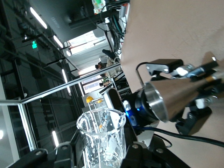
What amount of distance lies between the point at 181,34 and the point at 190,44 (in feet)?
0.128

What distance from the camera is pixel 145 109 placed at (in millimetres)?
259

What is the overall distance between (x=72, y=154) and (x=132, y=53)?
82.3 centimetres

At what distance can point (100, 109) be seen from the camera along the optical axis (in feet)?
0.552

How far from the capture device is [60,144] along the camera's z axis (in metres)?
0.119

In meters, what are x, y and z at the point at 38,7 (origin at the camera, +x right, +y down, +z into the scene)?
(-0.408, -0.422, 0.737)

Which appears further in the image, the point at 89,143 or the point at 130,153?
the point at 89,143

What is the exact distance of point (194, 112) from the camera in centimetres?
18.0

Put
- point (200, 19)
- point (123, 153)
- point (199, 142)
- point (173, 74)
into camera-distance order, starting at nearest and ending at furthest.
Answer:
point (123, 153) → point (173, 74) → point (200, 19) → point (199, 142)

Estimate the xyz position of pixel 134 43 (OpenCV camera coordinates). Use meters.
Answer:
(0.120, -0.232, 0.772)

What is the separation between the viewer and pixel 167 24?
39.3 centimetres

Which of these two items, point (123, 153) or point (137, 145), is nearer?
point (137, 145)

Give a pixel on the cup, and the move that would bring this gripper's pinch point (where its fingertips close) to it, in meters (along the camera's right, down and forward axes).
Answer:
[101, 138], offset (0.000, -0.008, -0.034)

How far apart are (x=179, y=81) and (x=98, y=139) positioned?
10.7cm

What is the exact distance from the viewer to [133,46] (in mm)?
802

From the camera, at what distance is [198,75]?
0.512 feet

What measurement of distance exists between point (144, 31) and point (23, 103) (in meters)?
1.476

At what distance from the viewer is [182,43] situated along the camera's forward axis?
0.361 meters
